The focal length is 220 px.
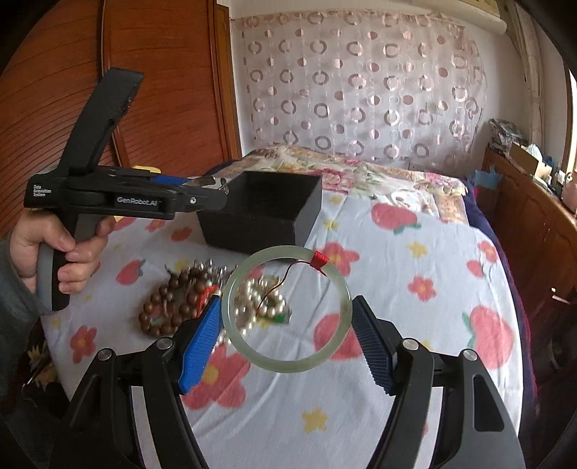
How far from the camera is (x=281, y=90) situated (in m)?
1.730

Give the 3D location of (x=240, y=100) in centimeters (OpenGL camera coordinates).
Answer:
(-48.1, 146.9, -191.1)

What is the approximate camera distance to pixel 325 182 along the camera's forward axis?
103.7cm

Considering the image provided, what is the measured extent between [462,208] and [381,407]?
1.059 m

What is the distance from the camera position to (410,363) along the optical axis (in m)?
0.060

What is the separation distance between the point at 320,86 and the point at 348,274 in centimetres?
197.4

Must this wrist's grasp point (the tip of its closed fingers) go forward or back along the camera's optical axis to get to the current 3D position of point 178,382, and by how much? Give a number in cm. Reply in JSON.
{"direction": "back", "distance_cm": 7.0}

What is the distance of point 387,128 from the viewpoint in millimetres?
1609

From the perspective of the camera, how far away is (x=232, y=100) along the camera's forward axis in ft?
6.075

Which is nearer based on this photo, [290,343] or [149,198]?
[149,198]

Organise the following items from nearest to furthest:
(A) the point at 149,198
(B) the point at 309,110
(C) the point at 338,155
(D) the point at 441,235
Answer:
(A) the point at 149,198 < (D) the point at 441,235 < (B) the point at 309,110 < (C) the point at 338,155

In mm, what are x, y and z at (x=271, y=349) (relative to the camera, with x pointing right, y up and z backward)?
(-14, -89, -172)

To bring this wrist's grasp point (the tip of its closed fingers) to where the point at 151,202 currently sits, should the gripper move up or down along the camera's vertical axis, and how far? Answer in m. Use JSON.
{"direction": "up", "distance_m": 0.062}

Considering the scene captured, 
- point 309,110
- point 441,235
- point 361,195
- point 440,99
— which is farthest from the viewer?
point 309,110

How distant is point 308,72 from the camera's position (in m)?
1.537

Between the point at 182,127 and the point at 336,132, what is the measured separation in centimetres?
138.3

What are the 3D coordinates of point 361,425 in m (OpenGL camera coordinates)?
(0.053, -0.132, -0.114)

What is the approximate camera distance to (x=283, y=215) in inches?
12.44

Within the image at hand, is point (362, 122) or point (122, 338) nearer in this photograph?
point (122, 338)

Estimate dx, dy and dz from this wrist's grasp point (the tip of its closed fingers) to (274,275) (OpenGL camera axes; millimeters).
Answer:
(-15, 2, -108)

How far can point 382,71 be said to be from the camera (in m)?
1.296

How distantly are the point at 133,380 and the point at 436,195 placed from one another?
1195 mm

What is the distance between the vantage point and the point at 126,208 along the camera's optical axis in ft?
0.356

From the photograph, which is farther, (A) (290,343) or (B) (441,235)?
(B) (441,235)

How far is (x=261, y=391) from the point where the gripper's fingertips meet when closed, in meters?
0.081

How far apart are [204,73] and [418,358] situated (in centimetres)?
139.9

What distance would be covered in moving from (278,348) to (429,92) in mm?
2068
